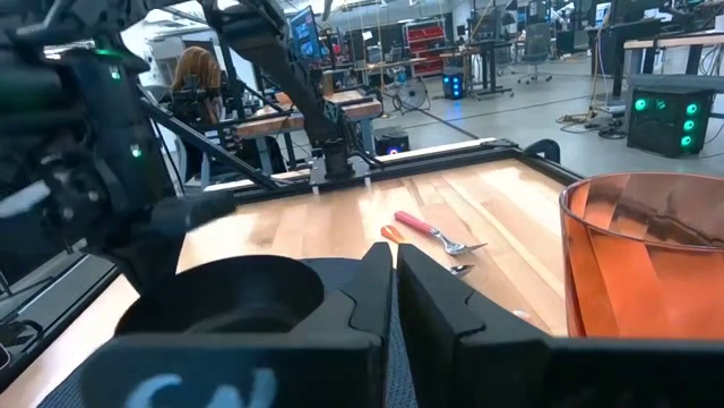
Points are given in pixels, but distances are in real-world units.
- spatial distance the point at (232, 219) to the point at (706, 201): 689 millimetres
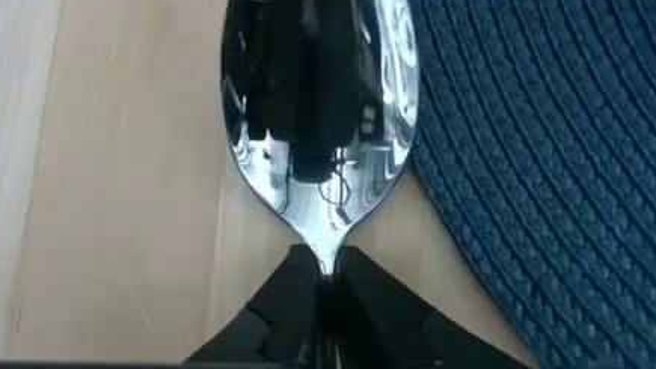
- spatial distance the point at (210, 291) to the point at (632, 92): 97 millimetres
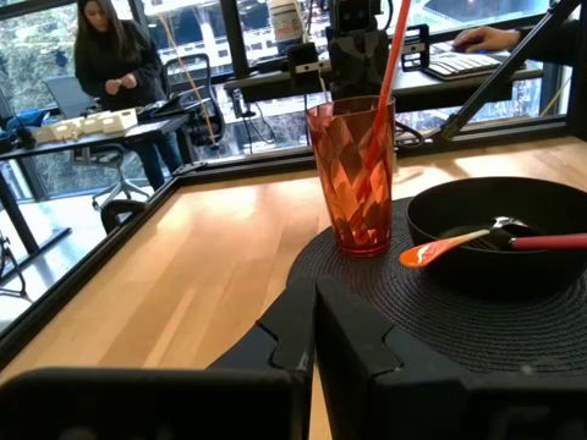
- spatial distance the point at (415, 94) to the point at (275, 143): 2372 millimetres
